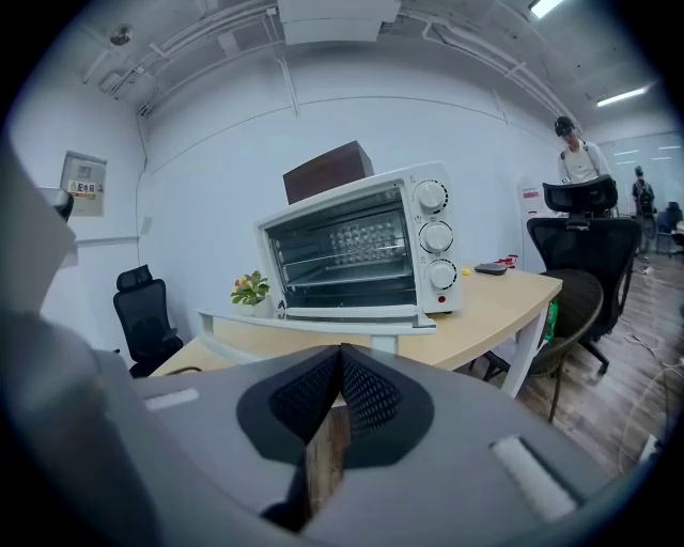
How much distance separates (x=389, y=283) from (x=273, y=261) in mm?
282

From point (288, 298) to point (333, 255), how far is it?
0.750 feet

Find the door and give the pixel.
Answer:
[320, 317]

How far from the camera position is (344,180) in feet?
0.99

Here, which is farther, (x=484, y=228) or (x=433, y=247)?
(x=484, y=228)

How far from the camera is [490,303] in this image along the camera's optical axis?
0.26m

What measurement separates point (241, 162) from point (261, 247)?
1.21m

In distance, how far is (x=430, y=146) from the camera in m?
1.10

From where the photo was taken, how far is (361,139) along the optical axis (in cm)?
107.6

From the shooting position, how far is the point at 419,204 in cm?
22.5

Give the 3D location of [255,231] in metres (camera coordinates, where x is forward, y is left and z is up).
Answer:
(0.367, 0.211, 0.093)

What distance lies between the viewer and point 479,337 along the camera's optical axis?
191 mm

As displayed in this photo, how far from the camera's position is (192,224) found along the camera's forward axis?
108.9cm

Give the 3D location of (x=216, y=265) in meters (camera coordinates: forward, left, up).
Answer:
(1.156, 1.045, 0.030)

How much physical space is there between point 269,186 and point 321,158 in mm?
1000

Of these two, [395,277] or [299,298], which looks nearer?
[395,277]

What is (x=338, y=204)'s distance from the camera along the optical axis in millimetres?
290
